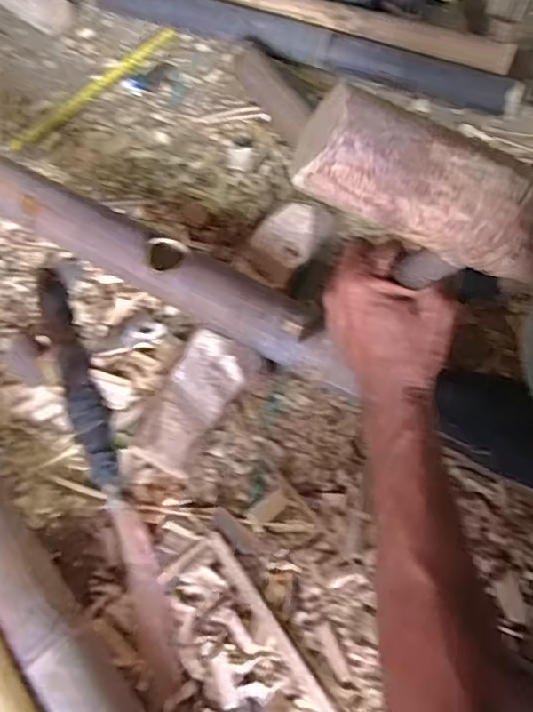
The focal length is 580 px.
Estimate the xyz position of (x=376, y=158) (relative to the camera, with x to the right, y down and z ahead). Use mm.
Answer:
(57, -103, 272)

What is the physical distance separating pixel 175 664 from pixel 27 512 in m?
0.199

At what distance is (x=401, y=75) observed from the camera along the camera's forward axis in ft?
2.393

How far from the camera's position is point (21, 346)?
0.675m

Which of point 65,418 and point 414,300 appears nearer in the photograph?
point 414,300

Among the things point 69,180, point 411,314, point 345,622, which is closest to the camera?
point 411,314

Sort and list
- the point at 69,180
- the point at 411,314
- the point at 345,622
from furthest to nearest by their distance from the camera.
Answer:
the point at 69,180, the point at 345,622, the point at 411,314

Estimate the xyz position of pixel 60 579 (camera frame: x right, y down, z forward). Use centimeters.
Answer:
(-17.9, 18.1, 60.0)

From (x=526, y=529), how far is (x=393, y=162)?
1.531 ft

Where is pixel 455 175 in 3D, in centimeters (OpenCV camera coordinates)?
(10.1, -9.8, 28.2)

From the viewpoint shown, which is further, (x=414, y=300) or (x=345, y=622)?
(x=345, y=622)

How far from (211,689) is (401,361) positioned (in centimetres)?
36.4

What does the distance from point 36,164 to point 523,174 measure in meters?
0.660

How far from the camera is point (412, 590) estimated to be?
34.4 cm

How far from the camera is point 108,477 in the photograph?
2.098ft

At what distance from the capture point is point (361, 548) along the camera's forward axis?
2.018 feet

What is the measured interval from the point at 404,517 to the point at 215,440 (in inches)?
12.63

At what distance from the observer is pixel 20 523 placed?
2.092ft

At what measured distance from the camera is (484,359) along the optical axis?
0.670m

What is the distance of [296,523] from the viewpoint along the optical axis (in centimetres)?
62.7

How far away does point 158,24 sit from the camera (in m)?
0.790

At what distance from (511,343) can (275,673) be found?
1.301 feet

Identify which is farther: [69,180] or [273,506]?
[69,180]
